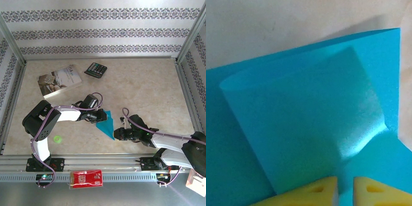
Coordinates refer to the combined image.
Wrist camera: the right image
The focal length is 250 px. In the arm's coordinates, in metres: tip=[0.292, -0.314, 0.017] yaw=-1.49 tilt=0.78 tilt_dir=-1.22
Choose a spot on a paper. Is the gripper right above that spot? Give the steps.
Paper: at (304, 135)
Where the gripper would land: (344, 188)
Gap right in the picture ≈ -0.017 m
Gap up in the picture ≈ 0.026 m
Picture right, in the arm's axes = (cos(yaw), sin(yaw)) = (cos(-1.49), sin(-1.49)) = (0.081, -0.997)
Picture up, in the arm's axes = (-sin(yaw), cos(yaw)) = (0.997, 0.081)
Move = gap right × picture right + gap up × picture up = -0.017 × (0.081, -0.997) + 0.026 × (0.997, 0.081) = (0.025, 0.019) m
Target = tip + move = (0.292, -0.314) + (0.025, 0.019) = (0.317, -0.295) m
Length of the move = √(0.025² + 0.019²) = 0.031 m
Lined up (within 0.02 m)? 0.031 ≥ 0.02, so no
